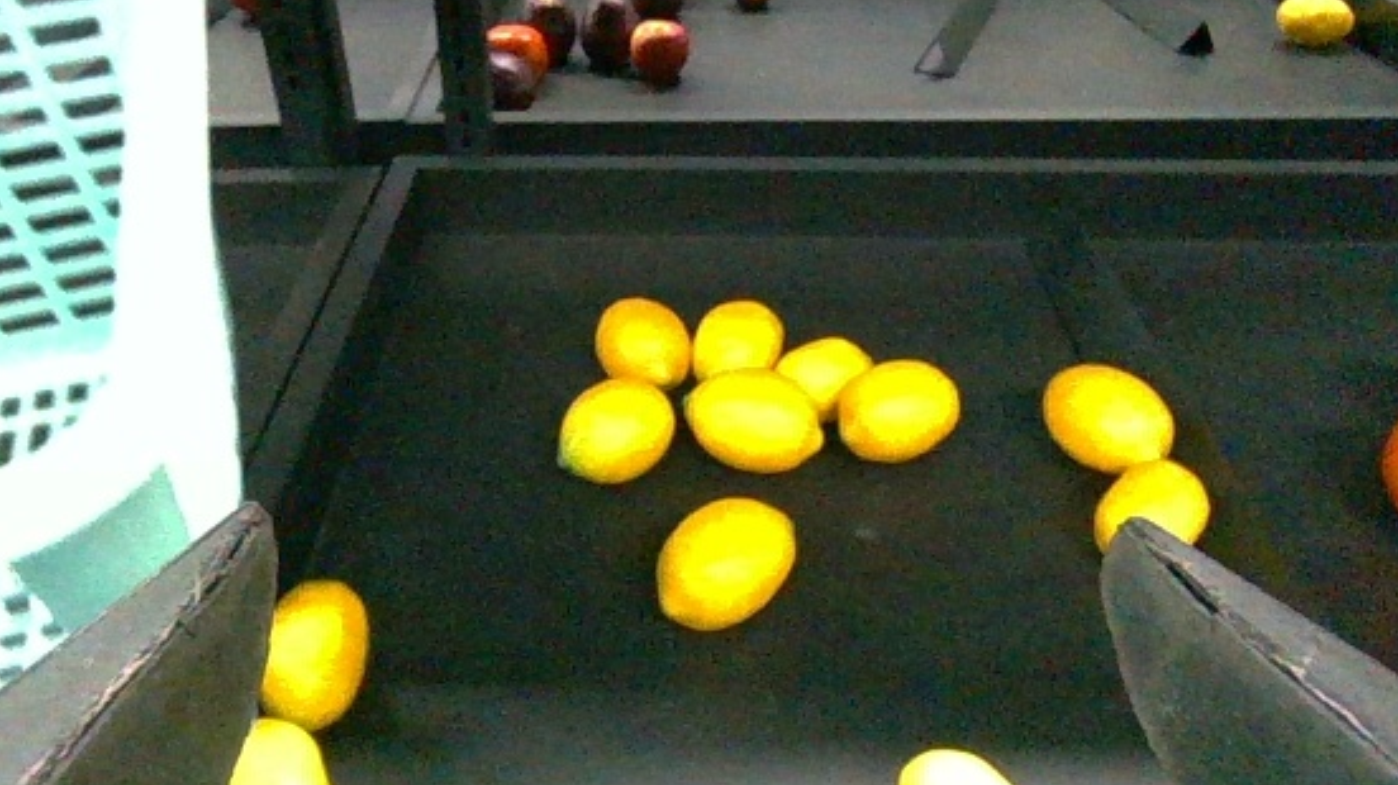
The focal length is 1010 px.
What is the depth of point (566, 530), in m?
0.65
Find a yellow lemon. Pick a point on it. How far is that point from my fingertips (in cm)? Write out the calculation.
Where the fingertips would meet: at (685, 547), depth ≈ 10.0 cm
Yellow lemon: at (725, 560), depth ≈ 56.0 cm
Forward = object depth - fingertip depth = 56.0 - 10.0 = 46.0 cm
Right of the fingertips ≈ 5.9 cm
Down from the fingertips ≈ 11.1 cm
Total distance = √(forward² + right² + down²) = √(46.0² + 5.9² + 11.1²) = 47.7 cm
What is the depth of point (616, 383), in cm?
69.5
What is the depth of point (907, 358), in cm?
78.5
